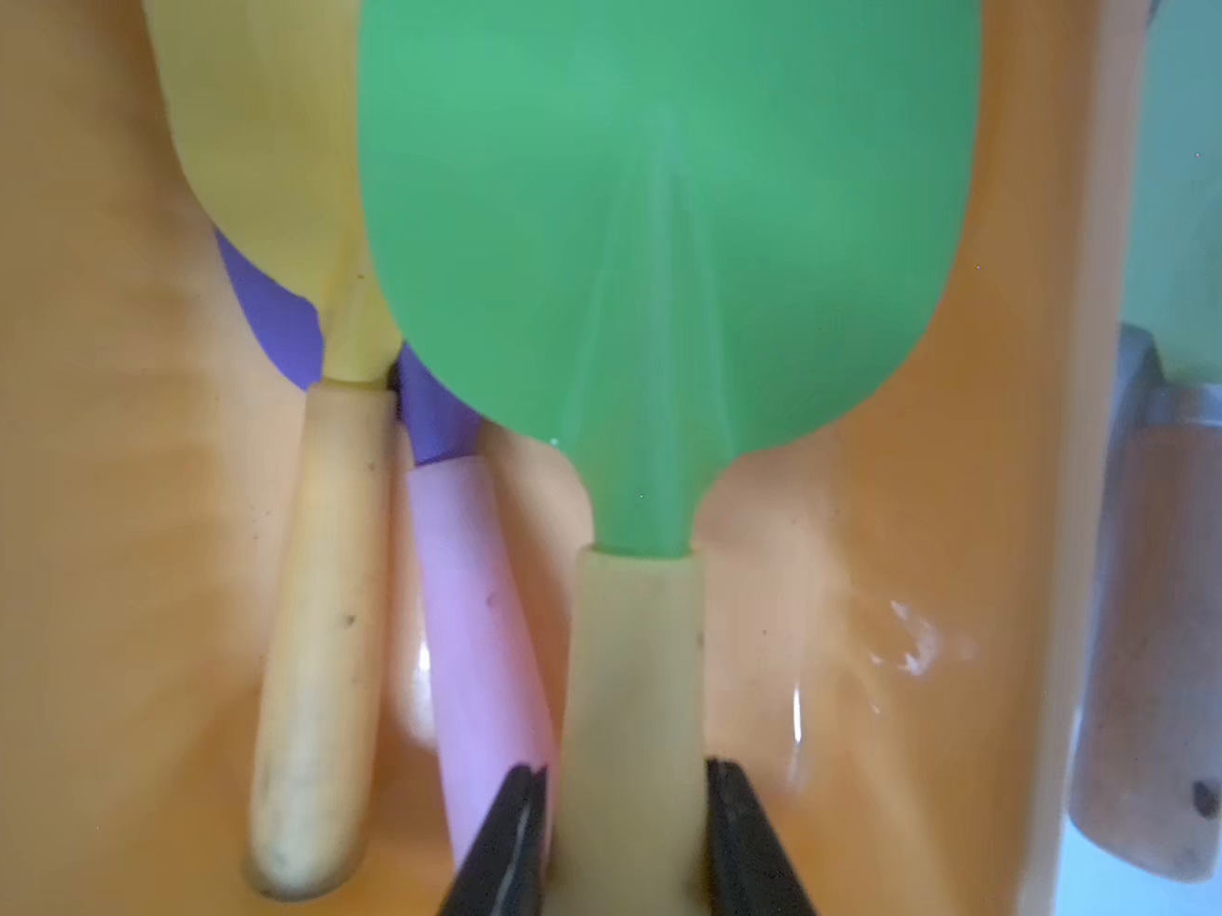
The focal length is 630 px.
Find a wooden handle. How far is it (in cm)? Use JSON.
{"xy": [320, 690], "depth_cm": 12.4}
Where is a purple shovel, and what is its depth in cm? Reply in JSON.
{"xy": [489, 706], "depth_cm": 12.0}
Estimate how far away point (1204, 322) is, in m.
0.13
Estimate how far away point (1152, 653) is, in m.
0.12
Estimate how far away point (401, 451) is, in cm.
13.7
